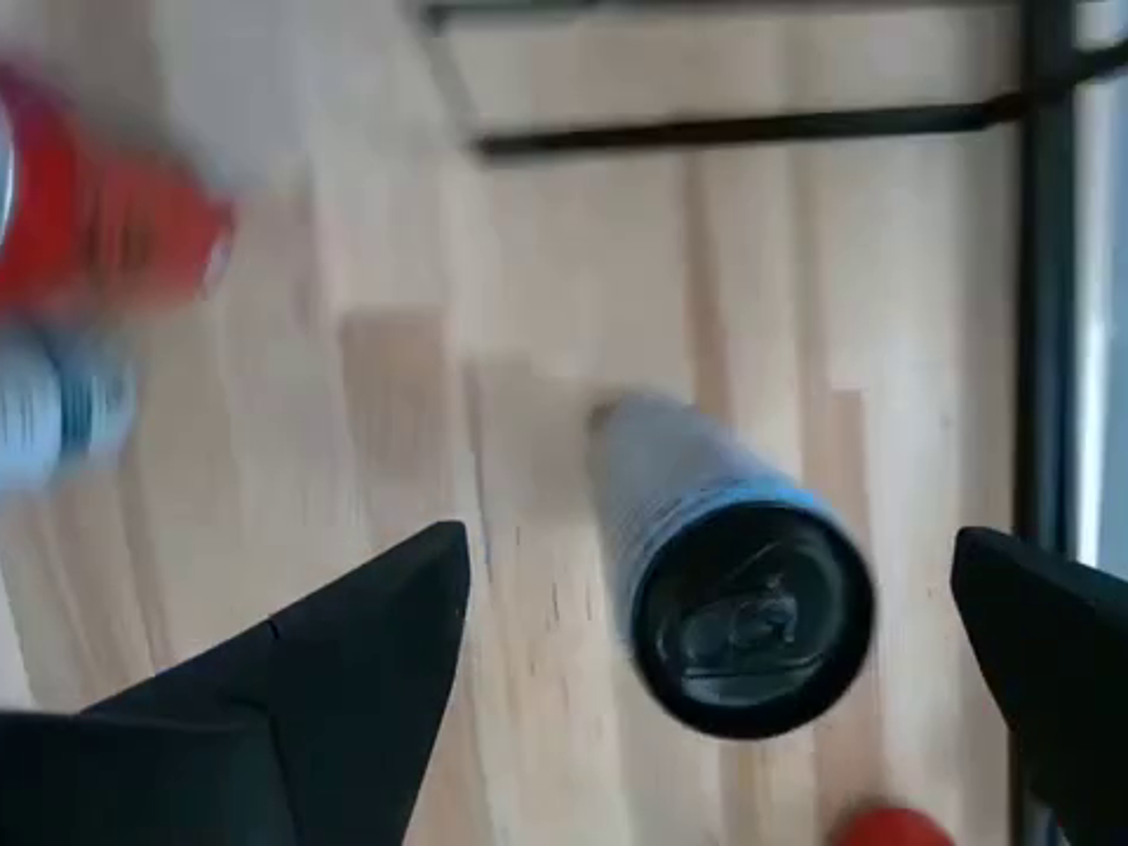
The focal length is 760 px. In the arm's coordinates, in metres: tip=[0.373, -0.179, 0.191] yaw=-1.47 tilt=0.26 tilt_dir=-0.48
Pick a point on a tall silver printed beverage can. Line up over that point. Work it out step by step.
Tall silver printed beverage can: pixel (15, 398)
Where the gripper would land: (613, 398)
Gap right in the picture ≈ -0.175 m
Gap up in the picture ≈ 0.010 m
Picture right, in the arm's axes = (cos(yaw), sin(yaw)) = (cos(-1.47), sin(-1.47)) = (0.101, -0.995)
Picture up, in the arm's axes = (-sin(yaw), cos(yaw)) = (0.995, 0.101)
Move = gap right × picture right + gap up × picture up = -0.175 × (0.101, -0.995) + 0.010 × (0.995, 0.101) = (-0.008, 0.175) m
New position = tip + move = (0.373, -0.179) + (-0.008, 0.175) = (0.365, -0.004) m
Distance to move = √((-0.008)² + 0.175²) = 0.175 m
Lined up before moving (within 0.02 m)? 0.175 ≥ 0.02, so no
